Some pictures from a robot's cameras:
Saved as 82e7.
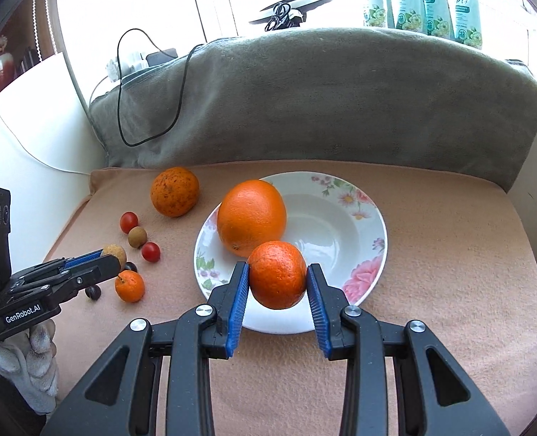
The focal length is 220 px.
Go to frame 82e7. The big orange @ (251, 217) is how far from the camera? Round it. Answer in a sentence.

The z-distance from the camera to the big orange @ (251, 217) is 0.18 m.

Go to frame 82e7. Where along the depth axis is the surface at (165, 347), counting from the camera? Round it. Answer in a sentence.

The surface at (165, 347) lies at roughly 0.06 m from the camera.

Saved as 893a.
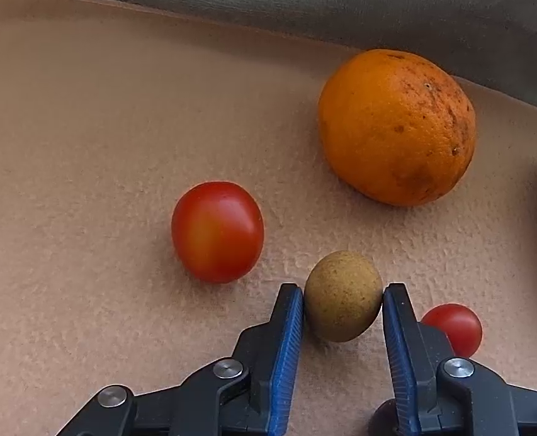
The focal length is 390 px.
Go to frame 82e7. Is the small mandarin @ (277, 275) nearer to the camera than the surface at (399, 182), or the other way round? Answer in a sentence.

Of the two, the surface at (399, 182) and the small mandarin @ (277, 275), the one nearest the camera is the small mandarin @ (277, 275).

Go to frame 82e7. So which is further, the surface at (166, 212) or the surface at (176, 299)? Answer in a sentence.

Of the surface at (166, 212) and the surface at (176, 299), the more remote from the camera is the surface at (166, 212).

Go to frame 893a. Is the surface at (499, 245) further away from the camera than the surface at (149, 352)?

yep

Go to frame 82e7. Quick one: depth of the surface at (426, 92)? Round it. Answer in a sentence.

Seen from the camera, the surface at (426, 92) lies at a depth of 0.16 m.

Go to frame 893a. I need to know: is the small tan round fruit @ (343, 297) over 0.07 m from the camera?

yep

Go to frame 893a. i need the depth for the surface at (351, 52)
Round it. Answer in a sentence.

By my estimate, the surface at (351, 52) is 0.21 m from the camera.

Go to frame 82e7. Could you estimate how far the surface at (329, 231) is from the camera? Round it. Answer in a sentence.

In camera coordinates, the surface at (329, 231) has a depth of 0.21 m.

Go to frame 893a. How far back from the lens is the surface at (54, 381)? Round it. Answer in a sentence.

The estimated depth of the surface at (54, 381) from the camera is 0.10 m.

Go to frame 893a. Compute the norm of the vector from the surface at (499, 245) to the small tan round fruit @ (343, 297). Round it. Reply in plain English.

Straight-line distance, the surface at (499, 245) to the small tan round fruit @ (343, 297): 0.11 m.

